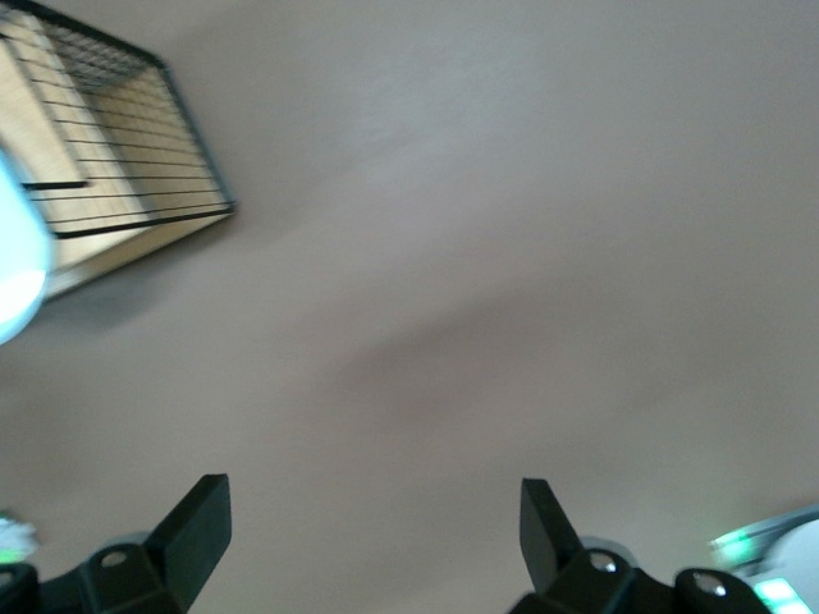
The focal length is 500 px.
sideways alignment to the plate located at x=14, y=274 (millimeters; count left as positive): 284
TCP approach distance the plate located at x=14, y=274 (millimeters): 213
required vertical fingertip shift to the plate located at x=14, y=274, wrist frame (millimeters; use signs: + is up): 62
